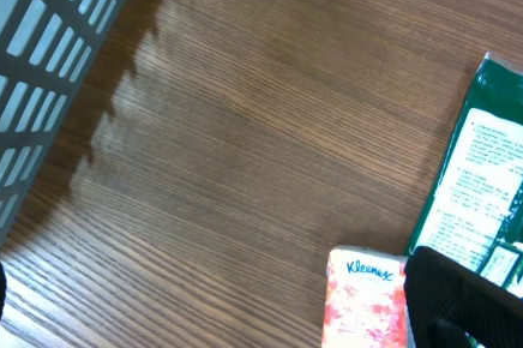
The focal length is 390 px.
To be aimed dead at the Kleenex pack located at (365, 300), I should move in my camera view down.
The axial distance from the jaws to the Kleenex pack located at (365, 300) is 11.4 centimeters.
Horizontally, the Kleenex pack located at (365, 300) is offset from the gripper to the right.
